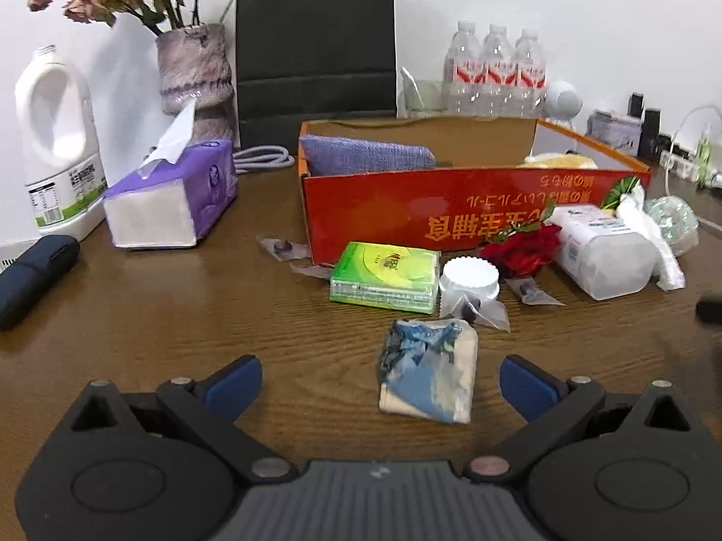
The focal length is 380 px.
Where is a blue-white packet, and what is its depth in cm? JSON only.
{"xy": [428, 371], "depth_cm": 16.9}
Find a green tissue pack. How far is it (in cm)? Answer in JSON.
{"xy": [386, 275], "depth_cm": 23.3}
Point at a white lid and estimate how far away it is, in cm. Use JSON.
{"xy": [470, 276], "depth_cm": 23.8}
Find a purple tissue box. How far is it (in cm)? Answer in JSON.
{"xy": [170, 195], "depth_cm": 28.1}
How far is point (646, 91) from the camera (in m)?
0.654
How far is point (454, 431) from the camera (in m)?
0.160
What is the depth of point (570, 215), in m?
0.260
